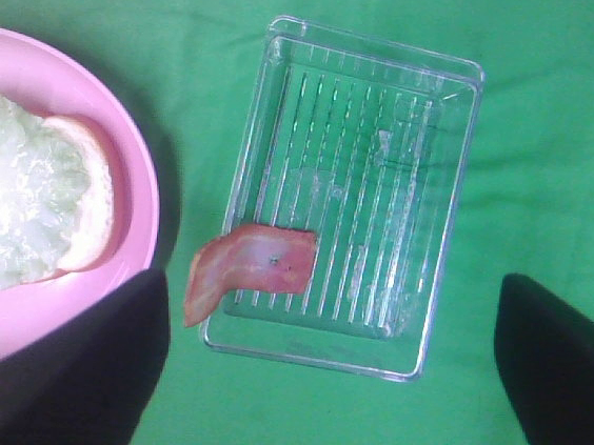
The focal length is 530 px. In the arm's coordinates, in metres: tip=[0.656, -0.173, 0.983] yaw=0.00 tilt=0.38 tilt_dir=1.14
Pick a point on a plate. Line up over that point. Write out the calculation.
Plate: pixel (40, 79)
Going straight down, the gripper lands at: (271, 214)
Error right in the image ≈ -0.134 m
Error up in the image ≈ 0.081 m
Image right, in the arm's axes = (cos(yaw), sin(yaw)) = (cos(0.00), sin(0.00)) = (1.000, 0.000)
Image up, in the arm's axes = (-sin(yaw), cos(yaw)) = (0.000, 1.000)
Move = error right · image right + error up · image up = -0.134 · (1.000, 0.000) + 0.081 · (0.000, 1.000) = (-0.134, 0.081) m
Target = tip + move = (0.656, -0.173) + (-0.134, 0.081) = (0.522, -0.092) m
Distance to move = √((-0.134)² + 0.081²) = 0.157 m
Lined up before the move (within 0.02 m)? 0.157 ≥ 0.02, so no
